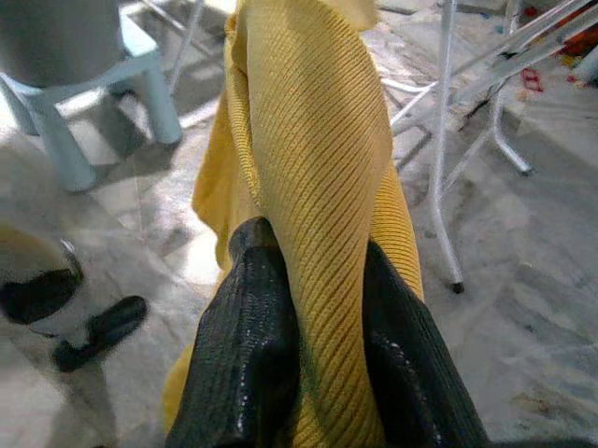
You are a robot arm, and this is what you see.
### How far into the scene is the surface at [501, 262], counting from the camera? Give it in meters.
Roughly 1.037 m

### How far into the scene is the surface at [95, 376], counting from the camera? Give it in meters.
Roughly 0.761 m

### How far into the scene is the surface at [313, 52], counting from the camera? Give it in meters.
Roughly 0.073 m

